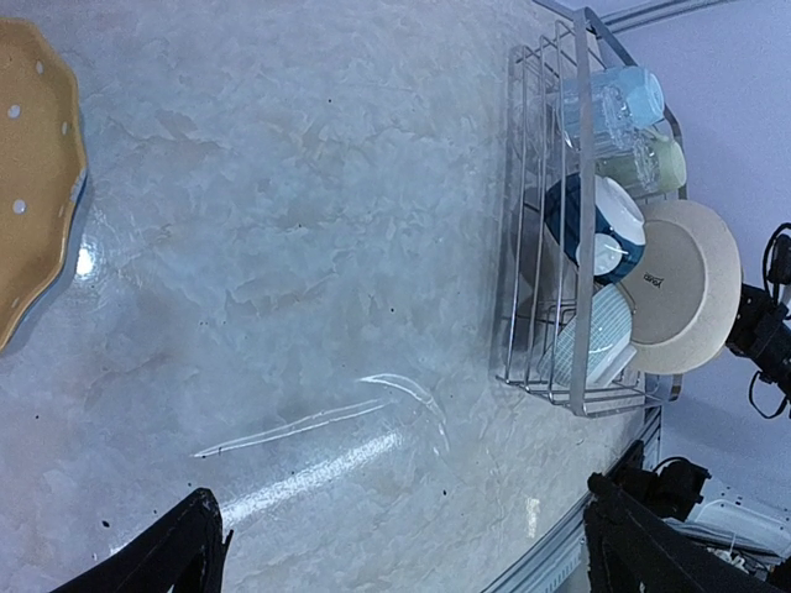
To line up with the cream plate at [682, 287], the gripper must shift right.
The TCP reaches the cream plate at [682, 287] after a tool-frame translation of 11.4 inches right, 2.7 inches down and 11.0 inches forward.
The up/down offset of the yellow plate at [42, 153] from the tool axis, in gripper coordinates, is 3.2 inches up.
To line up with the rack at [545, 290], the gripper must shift right.
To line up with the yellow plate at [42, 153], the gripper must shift left.
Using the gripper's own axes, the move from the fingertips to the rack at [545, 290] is 6.5 inches right, 4.3 inches down and 14.0 inches forward.
